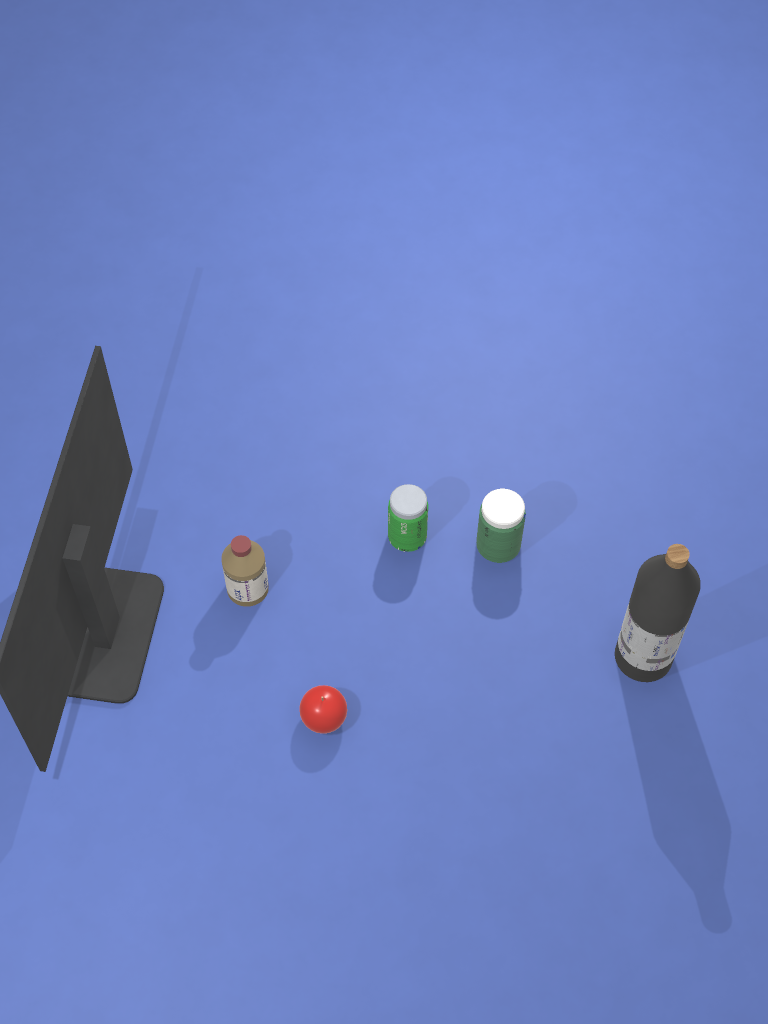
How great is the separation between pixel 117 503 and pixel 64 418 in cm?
27.9

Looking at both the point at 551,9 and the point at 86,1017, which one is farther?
the point at 551,9

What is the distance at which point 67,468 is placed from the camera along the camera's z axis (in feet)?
6.58

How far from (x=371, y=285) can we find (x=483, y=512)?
58.1 cm

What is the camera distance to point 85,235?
2.71 meters

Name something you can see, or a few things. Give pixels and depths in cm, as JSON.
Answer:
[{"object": "bottle", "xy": [245, 571], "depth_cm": 222.7}]

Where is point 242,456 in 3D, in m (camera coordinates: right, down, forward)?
(-0.232, -0.091, 2.456)

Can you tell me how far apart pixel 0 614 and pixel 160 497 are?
0.31 m

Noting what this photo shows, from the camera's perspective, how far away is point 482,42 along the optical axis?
9.754ft

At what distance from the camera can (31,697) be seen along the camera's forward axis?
6.497 feet

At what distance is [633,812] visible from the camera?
213.7 centimetres

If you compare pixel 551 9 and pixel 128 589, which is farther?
pixel 551 9

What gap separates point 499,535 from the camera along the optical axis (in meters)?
2.27

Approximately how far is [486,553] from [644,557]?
9.91 inches

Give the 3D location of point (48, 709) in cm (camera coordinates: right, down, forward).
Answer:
(-46.3, 27.3, 206.6)

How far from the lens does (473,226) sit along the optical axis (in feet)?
8.92

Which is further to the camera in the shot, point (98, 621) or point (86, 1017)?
point (98, 621)

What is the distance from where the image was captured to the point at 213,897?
207.2 centimetres
